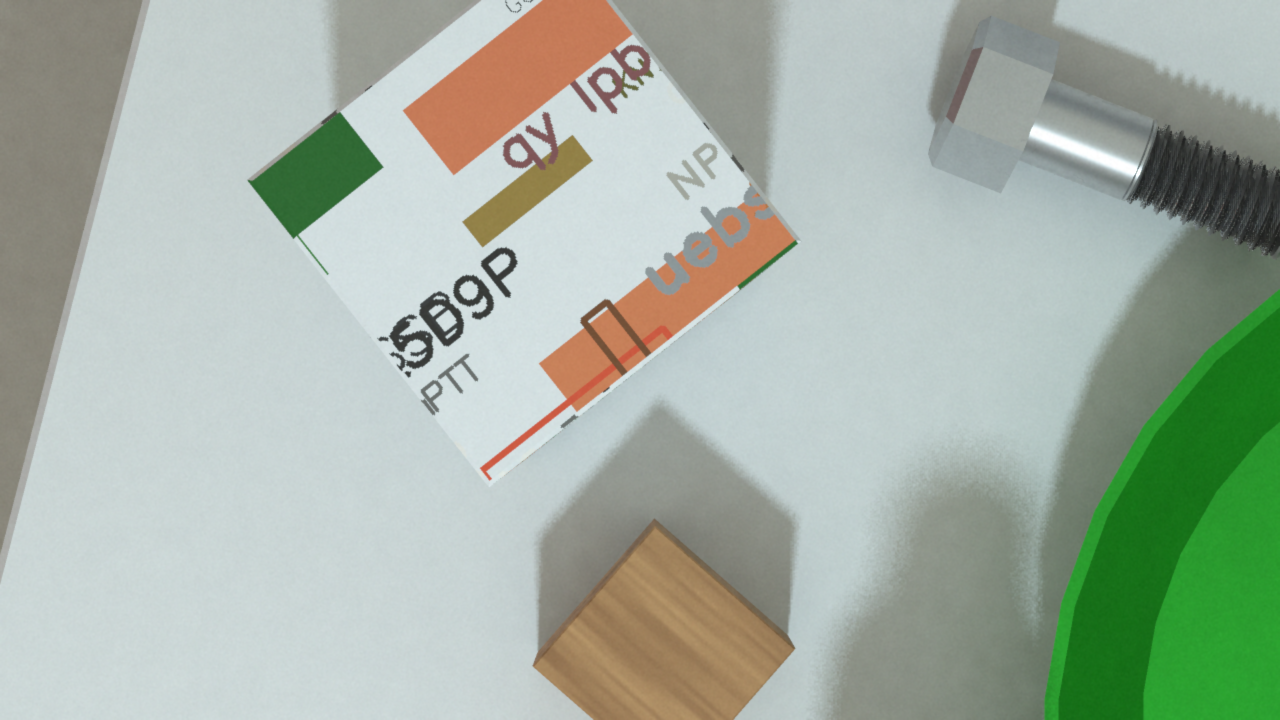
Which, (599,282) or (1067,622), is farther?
(1067,622)

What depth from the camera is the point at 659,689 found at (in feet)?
2.53

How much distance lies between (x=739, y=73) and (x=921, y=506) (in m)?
0.11

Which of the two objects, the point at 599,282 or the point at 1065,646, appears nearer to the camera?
the point at 599,282

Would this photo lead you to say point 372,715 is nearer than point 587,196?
No

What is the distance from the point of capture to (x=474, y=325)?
0.62m

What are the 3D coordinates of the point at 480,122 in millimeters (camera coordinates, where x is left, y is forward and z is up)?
(27, 618, 41)

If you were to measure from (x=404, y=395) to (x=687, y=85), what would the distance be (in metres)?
0.10

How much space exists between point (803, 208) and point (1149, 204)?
78 millimetres

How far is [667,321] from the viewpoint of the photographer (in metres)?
0.62

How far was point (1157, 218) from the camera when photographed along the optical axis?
0.81 m

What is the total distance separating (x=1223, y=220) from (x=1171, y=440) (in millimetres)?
54

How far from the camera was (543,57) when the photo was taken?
2.029 feet

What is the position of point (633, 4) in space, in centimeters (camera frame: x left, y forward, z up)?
(0.1, 81.2, 8.0)

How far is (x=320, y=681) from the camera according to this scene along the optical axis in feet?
2.66

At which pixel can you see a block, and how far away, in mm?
(663, 640), 771 mm

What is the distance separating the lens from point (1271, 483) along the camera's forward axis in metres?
0.81

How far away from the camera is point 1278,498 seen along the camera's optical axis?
807mm
